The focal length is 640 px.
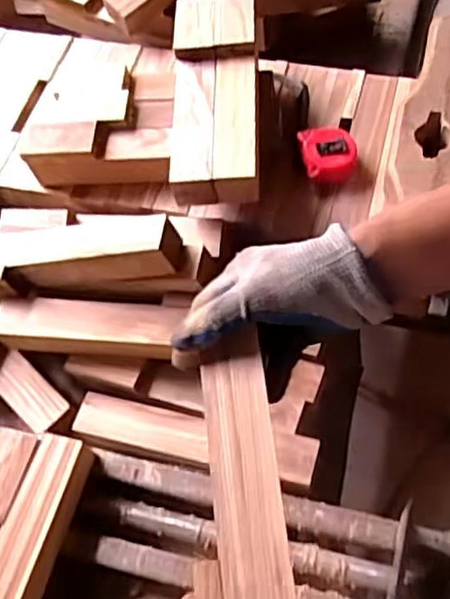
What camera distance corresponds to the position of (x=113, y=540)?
62.0 centimetres

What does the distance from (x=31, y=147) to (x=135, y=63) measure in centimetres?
18.6

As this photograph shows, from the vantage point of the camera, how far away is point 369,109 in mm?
758

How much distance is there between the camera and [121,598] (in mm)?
624

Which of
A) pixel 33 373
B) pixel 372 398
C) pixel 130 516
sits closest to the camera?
pixel 130 516

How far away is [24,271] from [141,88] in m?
0.261

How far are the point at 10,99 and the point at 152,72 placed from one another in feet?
0.636

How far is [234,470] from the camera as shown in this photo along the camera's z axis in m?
0.406

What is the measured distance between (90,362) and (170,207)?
19.1 centimetres

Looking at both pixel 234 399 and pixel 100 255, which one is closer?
pixel 234 399

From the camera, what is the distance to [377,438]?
1.432 meters

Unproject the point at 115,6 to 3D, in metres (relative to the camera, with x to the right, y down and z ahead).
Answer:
(-0.134, -0.368, 0.831)

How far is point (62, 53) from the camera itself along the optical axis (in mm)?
870

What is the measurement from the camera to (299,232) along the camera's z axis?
72.9 cm

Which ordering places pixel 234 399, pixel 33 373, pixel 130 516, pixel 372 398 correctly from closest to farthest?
pixel 234 399 → pixel 130 516 → pixel 33 373 → pixel 372 398

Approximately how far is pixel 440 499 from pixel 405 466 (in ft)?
0.339

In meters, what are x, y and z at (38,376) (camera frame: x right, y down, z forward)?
(-0.201, 0.085, 0.727)

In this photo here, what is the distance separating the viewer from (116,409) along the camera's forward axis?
683mm

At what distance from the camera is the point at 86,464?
62.3 centimetres

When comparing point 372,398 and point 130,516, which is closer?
point 130,516

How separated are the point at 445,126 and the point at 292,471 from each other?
1.315ft

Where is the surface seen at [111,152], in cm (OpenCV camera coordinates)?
(-12.3, -16.2, 73.0)
